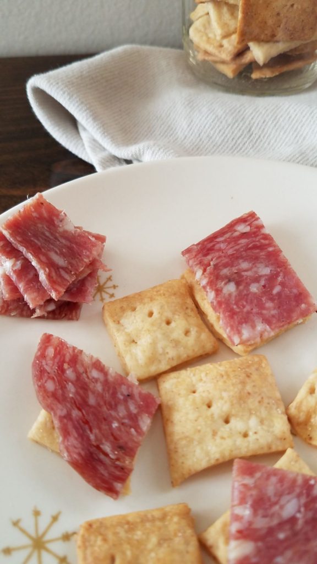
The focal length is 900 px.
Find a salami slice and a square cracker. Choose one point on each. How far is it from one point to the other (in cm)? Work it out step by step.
Salami slice: at (92, 412), depth ≈ 25.0 cm
Square cracker: at (221, 415), depth ≈ 25.3 cm
Gap across the image ≈ 3.6 cm
Depth gap = 25.3 - 25.0 = 0.3 cm
Straight-line distance = √(gap across the image² + depth gap²) = √(3.6² + 0.3²) = 3.6 cm
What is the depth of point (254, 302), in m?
0.272
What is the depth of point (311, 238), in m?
0.299
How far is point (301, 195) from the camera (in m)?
0.310
